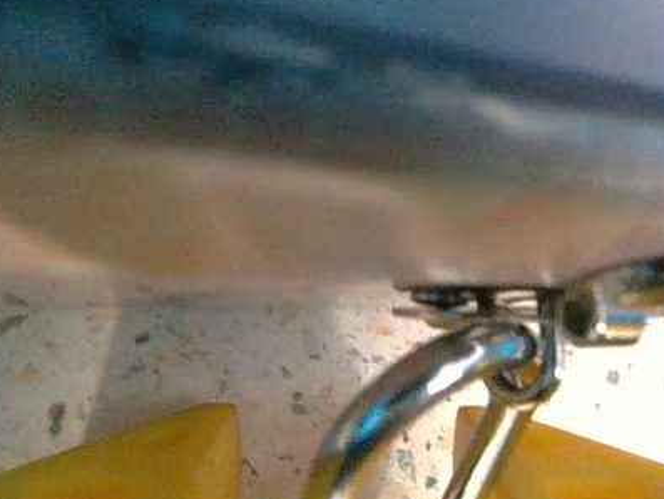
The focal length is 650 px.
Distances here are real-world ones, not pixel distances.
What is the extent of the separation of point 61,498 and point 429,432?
0.203ft

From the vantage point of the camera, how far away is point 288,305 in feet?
0.347

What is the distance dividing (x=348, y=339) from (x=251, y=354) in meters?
0.017

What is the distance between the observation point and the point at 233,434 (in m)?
0.093

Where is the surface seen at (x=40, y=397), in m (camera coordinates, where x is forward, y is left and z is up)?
(0.089, 0.039, -0.020)

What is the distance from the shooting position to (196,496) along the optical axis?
7.4 centimetres

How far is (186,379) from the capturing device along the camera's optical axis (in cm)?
9.8

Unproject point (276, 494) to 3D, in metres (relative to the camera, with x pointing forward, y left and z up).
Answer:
(0.101, 0.008, -0.037)

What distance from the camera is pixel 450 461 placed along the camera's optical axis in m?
0.114

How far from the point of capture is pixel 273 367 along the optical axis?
10.4 cm

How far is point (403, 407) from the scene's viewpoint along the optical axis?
5.5cm

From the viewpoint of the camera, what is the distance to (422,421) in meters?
0.113

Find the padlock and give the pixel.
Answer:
(378, 407)
